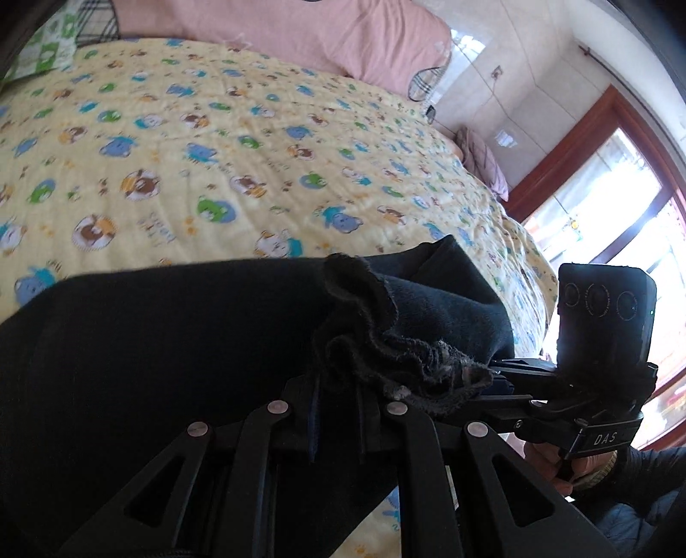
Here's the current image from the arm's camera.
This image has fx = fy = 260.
Give a pixel on the dark pants, and its distance along the optical axis in inches. (Use "missing" if it's out of view.) -> (x=150, y=343), 3.4 inches
From where this photo was taken, how far away is the bed at (x=257, y=128)? (Use "missing" if it's out of view.) -> about 9.9 inches
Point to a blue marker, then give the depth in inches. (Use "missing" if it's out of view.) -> missing
